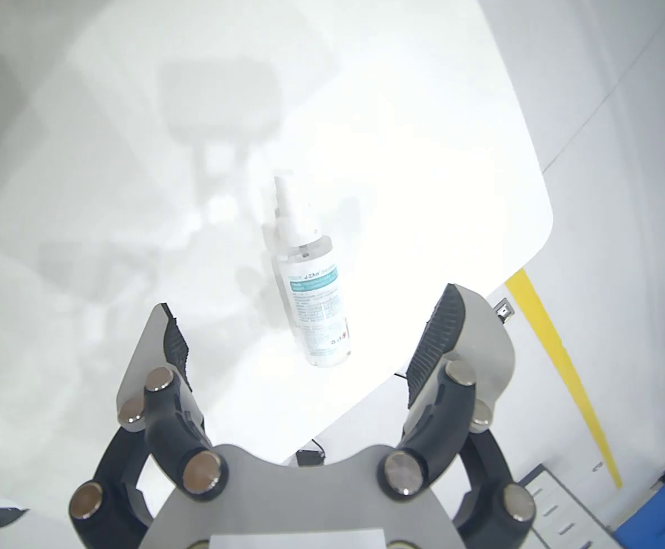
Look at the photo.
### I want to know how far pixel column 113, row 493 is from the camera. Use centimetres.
6.4

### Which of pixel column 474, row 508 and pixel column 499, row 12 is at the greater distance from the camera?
pixel column 499, row 12

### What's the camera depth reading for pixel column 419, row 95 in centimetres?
19.4

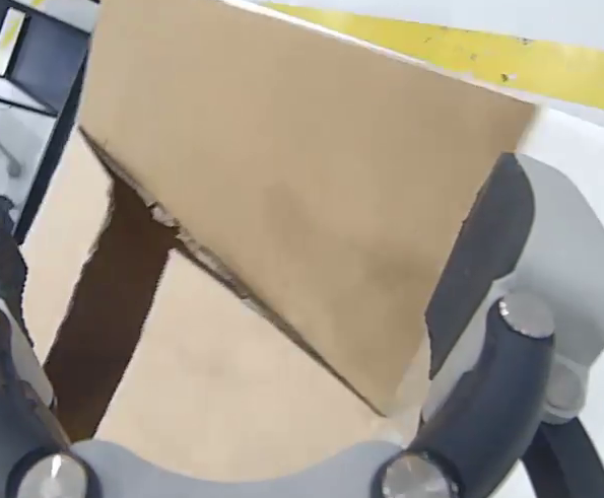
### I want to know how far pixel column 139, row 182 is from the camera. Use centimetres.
29.6

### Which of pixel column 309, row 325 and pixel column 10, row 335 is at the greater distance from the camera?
pixel column 309, row 325

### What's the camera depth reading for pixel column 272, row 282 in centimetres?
22.7

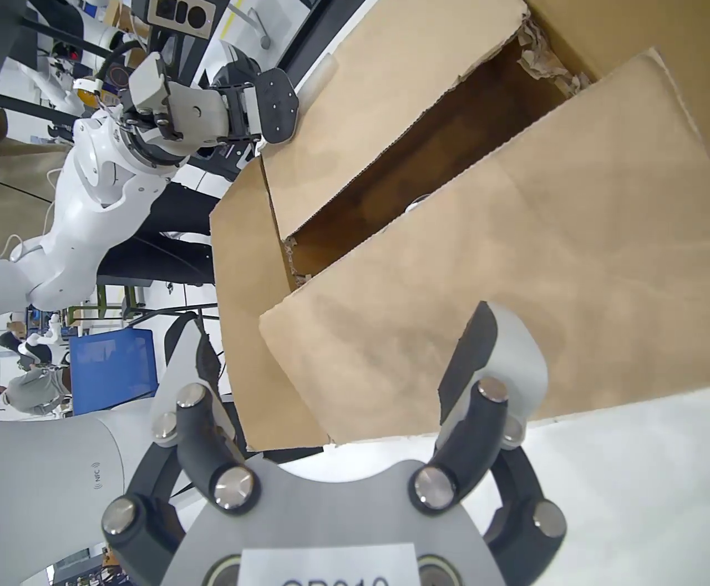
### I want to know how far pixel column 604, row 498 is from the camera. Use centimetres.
22.2

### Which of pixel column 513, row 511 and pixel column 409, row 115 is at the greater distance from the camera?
pixel column 409, row 115

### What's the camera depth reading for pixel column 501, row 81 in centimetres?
23.4

